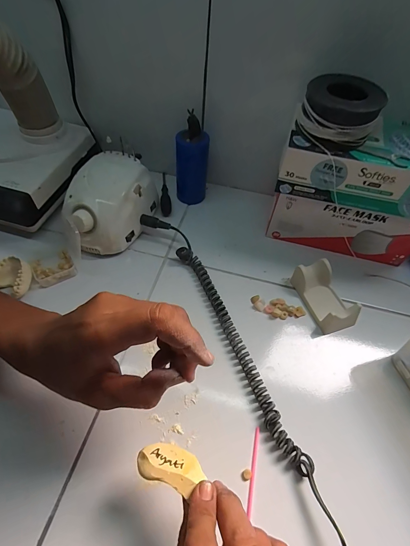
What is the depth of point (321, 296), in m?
0.365
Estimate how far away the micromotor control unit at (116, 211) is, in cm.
42.9
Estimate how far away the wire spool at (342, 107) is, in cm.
32.7
